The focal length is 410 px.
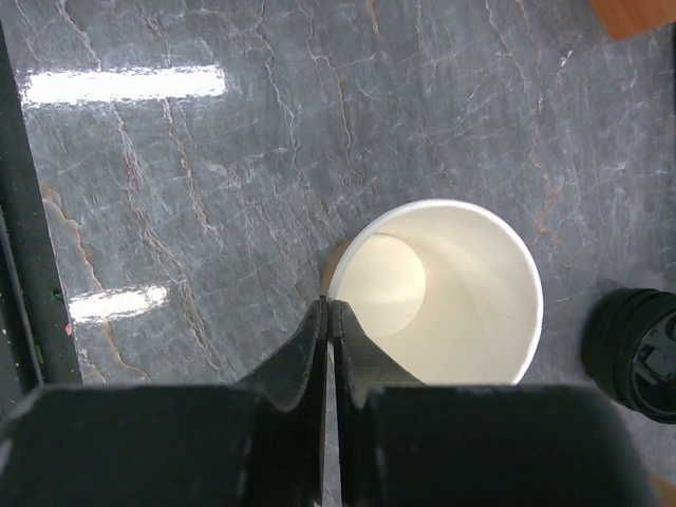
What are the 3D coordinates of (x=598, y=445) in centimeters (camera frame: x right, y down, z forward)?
(2.0, 1.5, 3.1)

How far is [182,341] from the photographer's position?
231mm

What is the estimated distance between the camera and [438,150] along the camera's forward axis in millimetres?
257

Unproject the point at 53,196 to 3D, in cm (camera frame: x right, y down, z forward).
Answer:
(-13.9, -2.8, 20.2)

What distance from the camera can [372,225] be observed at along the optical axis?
0.152 metres

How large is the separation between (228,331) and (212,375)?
0.092 ft

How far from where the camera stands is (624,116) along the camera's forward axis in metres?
0.295

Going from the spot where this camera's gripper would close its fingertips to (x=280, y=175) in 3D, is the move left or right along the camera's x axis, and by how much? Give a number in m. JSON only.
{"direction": "left", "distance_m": 0.029}

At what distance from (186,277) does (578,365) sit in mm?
299

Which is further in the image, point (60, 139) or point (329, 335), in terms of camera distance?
point (60, 139)

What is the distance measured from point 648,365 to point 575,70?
0.700 ft

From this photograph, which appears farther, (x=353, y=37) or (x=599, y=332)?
(x=599, y=332)

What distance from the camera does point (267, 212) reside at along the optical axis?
233mm

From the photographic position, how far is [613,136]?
0.968 feet

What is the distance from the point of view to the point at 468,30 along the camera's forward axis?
0.250m

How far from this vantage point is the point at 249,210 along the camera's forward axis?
23.0cm

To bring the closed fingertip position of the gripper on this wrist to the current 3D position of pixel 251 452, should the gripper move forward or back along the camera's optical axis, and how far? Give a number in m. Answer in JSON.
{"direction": "back", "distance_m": 0.115}

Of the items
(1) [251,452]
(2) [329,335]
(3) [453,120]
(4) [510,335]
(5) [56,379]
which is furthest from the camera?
(3) [453,120]

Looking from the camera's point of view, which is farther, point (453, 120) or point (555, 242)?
point (555, 242)

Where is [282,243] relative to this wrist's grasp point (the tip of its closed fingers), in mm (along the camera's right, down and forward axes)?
(-29, -27, 90)

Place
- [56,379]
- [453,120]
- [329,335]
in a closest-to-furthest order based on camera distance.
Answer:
[329,335]
[56,379]
[453,120]

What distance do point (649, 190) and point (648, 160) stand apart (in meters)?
0.023

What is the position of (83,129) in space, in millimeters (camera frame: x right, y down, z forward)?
(-124, -61, 201)

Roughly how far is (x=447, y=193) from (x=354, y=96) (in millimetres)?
84

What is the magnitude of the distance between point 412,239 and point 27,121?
19.7 centimetres

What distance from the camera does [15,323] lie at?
20.7 cm

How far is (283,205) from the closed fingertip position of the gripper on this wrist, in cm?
10.3
